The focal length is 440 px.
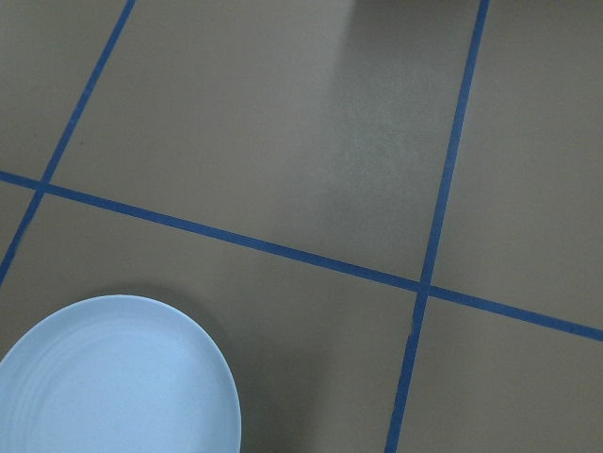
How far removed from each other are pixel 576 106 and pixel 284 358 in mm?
400

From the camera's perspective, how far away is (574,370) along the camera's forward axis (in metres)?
0.390

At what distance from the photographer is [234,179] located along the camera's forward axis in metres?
0.451

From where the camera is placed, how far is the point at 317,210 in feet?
1.441

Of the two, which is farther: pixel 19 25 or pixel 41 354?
pixel 19 25

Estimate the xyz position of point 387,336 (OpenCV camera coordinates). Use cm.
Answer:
(7.9, 10.3, 40.4)

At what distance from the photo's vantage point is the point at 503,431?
1.243ft

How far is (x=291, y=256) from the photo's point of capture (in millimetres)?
428

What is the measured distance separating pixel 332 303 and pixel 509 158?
0.774 ft

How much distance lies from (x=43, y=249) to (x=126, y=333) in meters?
0.126

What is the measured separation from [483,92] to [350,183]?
0.178 metres

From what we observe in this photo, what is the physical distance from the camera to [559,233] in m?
0.425

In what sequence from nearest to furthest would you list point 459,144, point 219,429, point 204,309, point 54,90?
point 219,429
point 204,309
point 459,144
point 54,90

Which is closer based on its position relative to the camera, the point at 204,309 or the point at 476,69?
the point at 204,309

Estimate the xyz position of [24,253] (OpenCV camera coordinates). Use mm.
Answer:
(-280, 28, 437)

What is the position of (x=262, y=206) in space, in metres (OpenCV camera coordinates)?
(-0.041, -0.019, 0.443)

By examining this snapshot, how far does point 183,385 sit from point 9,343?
175mm

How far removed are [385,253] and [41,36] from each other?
46.7cm

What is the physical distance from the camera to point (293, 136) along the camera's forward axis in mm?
462

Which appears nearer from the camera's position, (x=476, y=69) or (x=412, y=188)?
(x=412, y=188)

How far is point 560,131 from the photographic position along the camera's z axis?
454 millimetres

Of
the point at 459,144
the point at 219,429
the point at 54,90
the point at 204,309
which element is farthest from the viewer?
the point at 54,90

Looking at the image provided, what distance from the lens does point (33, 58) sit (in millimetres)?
500
